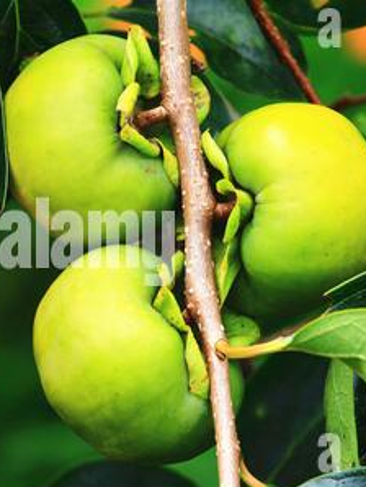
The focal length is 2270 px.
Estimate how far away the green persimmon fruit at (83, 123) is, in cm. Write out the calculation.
Edges: (85, 35), (85, 236)
Physical size ≈ 5.3 cm
Size in pixels = 236 − 35 = 201 px
Distance from the camera = focal length × physical size ÷ size in pixels = 2270 × 5.3 ÷ 201 = 59.9 cm
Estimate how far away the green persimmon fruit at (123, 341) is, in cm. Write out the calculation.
Edges: (95, 249), (168, 463)
Physical size ≈ 5.7 cm
Size in pixels = √((168 − 95)² + (463 − 249)²) = 226 px
Distance from the camera = focal length × physical size ÷ size in pixels = 2270 × 5.7 ÷ 226 = 57.3 cm
